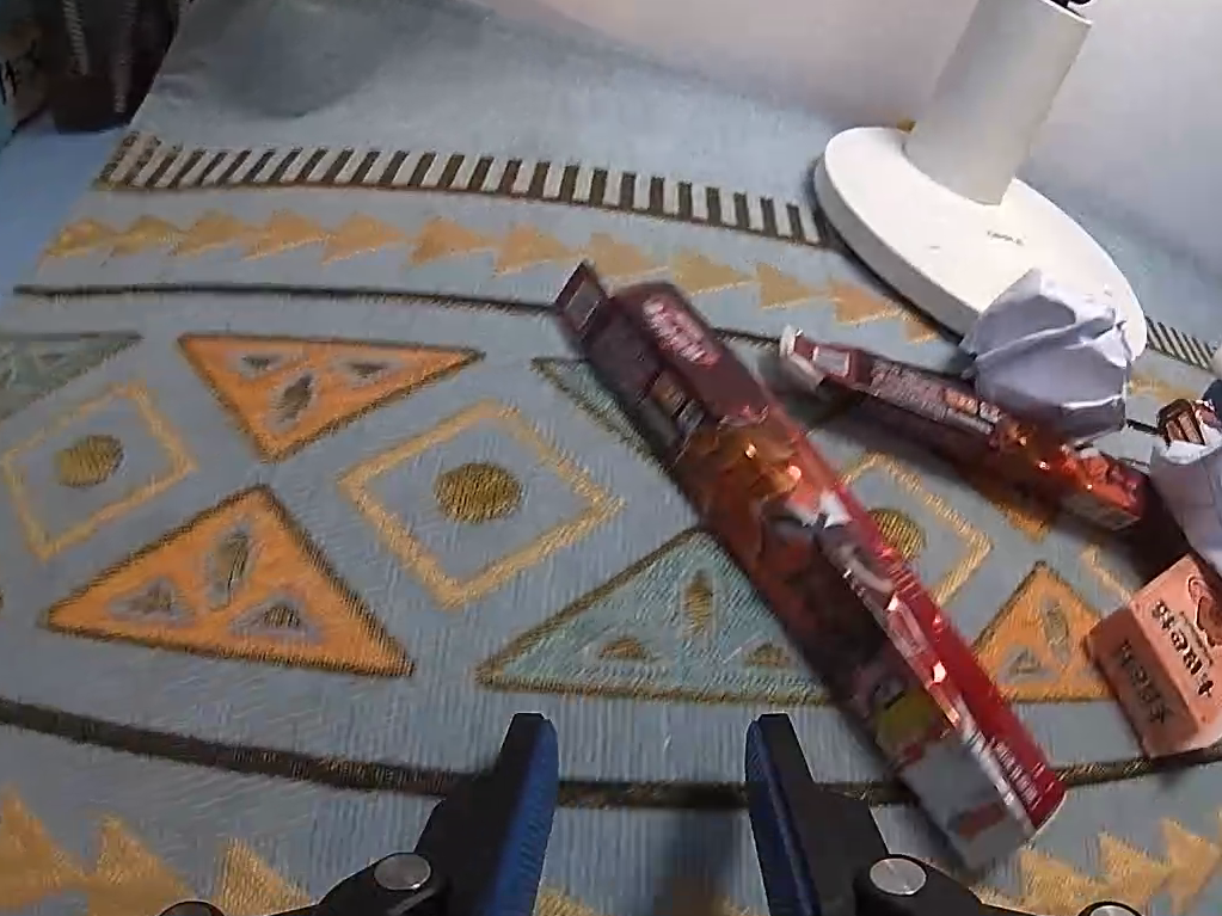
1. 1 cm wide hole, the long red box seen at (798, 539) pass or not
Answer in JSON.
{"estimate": false}
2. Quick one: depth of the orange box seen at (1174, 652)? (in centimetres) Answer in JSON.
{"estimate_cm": 15.1}
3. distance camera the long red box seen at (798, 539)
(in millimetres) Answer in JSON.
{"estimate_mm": 148}
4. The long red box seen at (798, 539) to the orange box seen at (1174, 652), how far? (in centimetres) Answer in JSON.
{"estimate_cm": 10.8}
